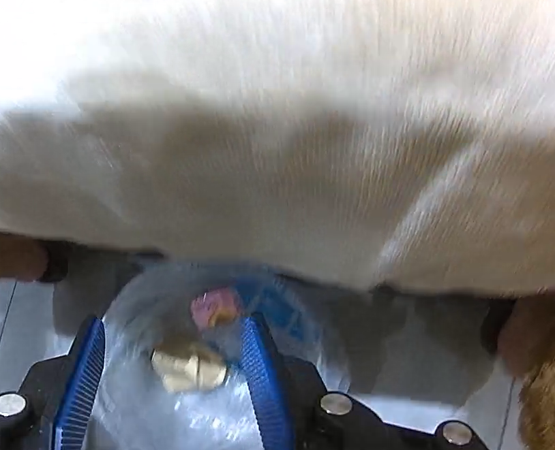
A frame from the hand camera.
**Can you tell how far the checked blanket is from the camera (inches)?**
I can't see the checked blanket here.

**How far away from the viewer does the small pink wrapper sit (inches)?**
I'd say 20.1 in.

**Give the 3D distance separating pixel (476,380) and pixel (110,7). Report lengths in inches.**
Estimated: 21.7 in.

**What's the depth to pixel (269,246) (inches)?**
8.2 in or so.

